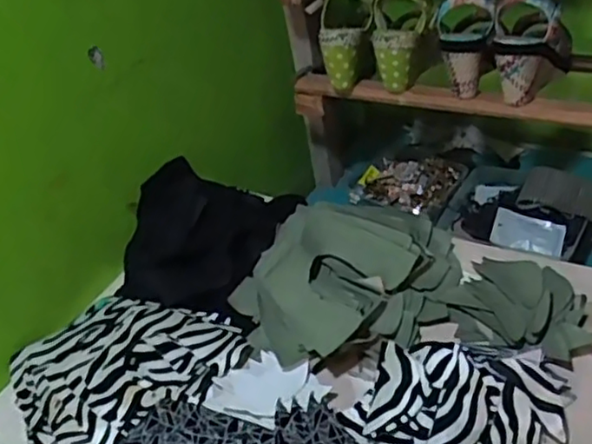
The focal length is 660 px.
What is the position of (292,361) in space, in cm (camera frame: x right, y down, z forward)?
(-0.3, 14.7, 70.6)

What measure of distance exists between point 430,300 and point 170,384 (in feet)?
0.982

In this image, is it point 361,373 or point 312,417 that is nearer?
point 312,417

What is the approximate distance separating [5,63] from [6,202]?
0.478ft

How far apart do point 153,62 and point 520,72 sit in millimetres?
502

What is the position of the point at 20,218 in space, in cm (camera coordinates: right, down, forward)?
(-30.3, -0.4, 75.0)

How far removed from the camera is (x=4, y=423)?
2.401ft

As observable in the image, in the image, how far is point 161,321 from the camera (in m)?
0.761

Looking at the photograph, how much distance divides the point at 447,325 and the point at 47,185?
1.583 feet

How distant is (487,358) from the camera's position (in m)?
0.652

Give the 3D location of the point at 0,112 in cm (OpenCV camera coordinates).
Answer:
(-30.4, -11.3, 70.0)

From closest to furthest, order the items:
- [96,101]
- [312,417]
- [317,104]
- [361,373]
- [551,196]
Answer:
[312,417] → [361,373] → [96,101] → [551,196] → [317,104]

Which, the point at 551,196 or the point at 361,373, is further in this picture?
the point at 551,196

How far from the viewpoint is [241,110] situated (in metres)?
1.068

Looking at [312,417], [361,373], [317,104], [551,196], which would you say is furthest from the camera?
[317,104]

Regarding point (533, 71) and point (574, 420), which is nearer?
point (574, 420)

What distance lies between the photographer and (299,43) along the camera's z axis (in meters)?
1.097

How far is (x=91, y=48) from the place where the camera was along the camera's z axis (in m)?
0.778

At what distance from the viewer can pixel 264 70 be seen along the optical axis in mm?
1090

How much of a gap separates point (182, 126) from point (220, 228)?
181 millimetres

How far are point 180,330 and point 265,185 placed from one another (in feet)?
1.366

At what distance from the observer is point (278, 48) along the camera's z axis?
1.097m

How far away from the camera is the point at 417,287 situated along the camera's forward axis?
763 millimetres
